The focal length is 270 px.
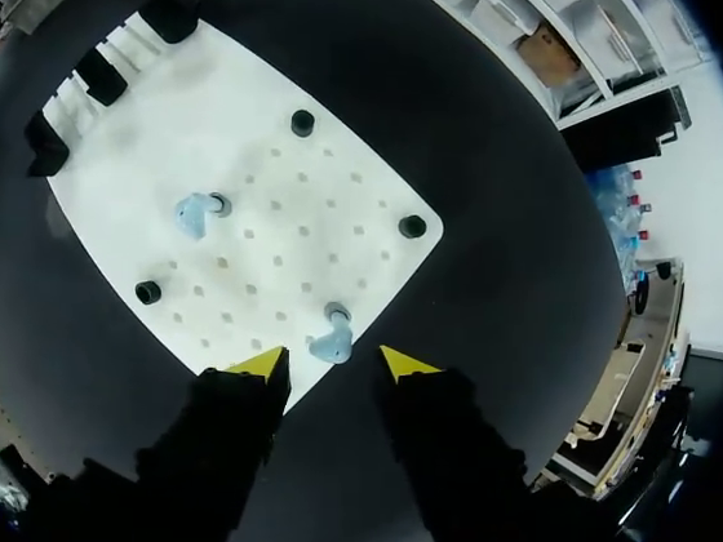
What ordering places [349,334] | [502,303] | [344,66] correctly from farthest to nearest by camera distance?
1. [502,303]
2. [344,66]
3. [349,334]

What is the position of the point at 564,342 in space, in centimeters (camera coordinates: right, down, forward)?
(20.7, 7.6, 21.4)

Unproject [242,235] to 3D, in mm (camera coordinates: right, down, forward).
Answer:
(-59, -17, 126)

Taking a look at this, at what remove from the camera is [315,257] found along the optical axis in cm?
13.7

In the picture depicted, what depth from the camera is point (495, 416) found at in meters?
0.192

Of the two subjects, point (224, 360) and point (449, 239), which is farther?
point (449, 239)

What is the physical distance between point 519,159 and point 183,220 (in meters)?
0.227

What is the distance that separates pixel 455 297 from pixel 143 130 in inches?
8.55

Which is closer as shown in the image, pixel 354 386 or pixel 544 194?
pixel 354 386

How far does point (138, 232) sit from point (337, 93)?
140 millimetres

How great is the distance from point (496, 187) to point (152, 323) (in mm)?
235

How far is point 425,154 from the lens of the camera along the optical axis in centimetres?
15.6

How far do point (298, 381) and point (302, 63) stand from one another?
0.624 feet

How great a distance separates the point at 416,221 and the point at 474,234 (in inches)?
2.14

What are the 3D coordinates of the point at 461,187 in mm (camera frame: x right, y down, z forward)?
(66, -53, 164)

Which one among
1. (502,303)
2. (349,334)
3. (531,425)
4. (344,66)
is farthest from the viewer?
(531,425)

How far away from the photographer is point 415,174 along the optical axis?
155mm

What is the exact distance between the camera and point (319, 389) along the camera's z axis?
0.149 metres

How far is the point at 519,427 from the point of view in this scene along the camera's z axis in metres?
0.208

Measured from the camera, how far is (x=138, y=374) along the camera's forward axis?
118 mm

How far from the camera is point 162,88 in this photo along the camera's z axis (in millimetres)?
103

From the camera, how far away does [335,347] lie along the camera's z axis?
108 millimetres
